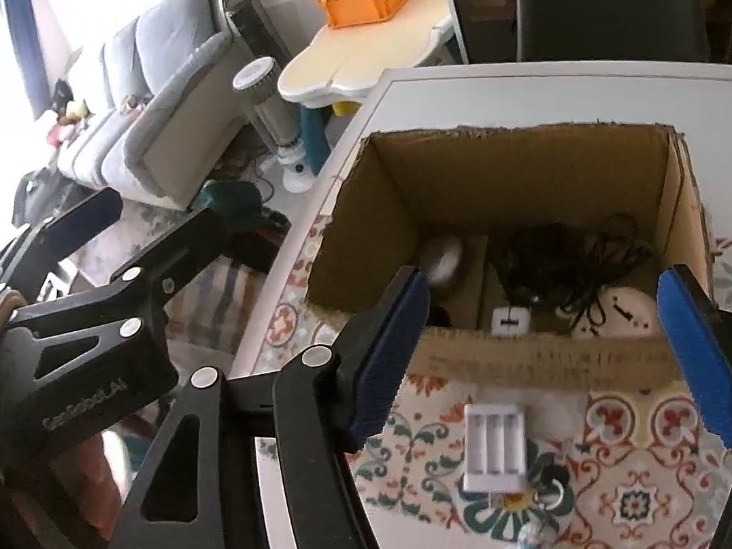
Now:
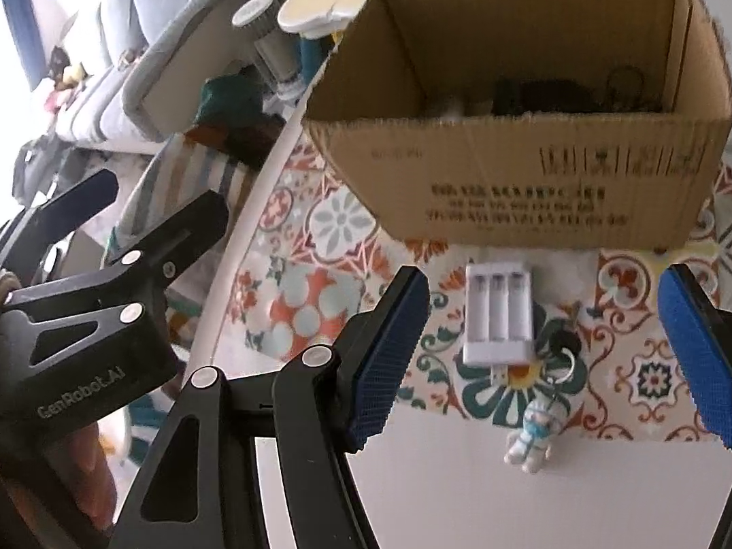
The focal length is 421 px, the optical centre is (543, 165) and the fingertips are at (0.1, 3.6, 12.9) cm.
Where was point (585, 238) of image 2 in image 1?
[575, 380]
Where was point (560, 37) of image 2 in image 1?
[553, 190]
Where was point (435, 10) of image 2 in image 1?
[429, 165]
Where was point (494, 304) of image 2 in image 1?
[491, 440]
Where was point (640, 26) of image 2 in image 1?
[633, 178]
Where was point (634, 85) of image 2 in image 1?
[626, 230]
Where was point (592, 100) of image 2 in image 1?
[583, 250]
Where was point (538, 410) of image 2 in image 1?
[530, 534]
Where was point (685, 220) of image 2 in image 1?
[670, 364]
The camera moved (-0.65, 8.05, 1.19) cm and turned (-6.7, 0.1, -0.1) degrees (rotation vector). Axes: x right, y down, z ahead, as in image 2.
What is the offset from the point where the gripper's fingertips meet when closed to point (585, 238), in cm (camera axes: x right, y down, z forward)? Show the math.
Match in image 1: (575, 380)
Lens distortion: too large to triangulate
Depth ≈ 28.7 cm
Right of the camera = (x − centre x) × depth / focal length = (585 − 543) × 28.7 / 421 = 2.9 cm
Down from the camera = (y − centre y) × depth / focal length = (238 − 165) × 28.7 / 421 = 5.0 cm
Offset = (right, down, depth) − fingertips = (2.9, 5.0, 28.7) − (0.1, 3.6, 12.9) = (2.8, 1.4, 15.8) cm
Between the fingers? no
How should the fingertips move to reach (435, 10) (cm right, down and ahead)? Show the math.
Match in image 1: (429, 165)
Lens distortion: too large to triangulate
Depth ≈ 30.2 cm
Right of the camera ≈ -8.3 cm
Down from the camera ≈ -12.0 cm
Offset = (right, down, depth) − fingertips = (-8.3, -12.0, 30.2) − (0.1, 3.6, 12.9) = (-8.4, -15.6, 17.3) cm
Between the fingers? no
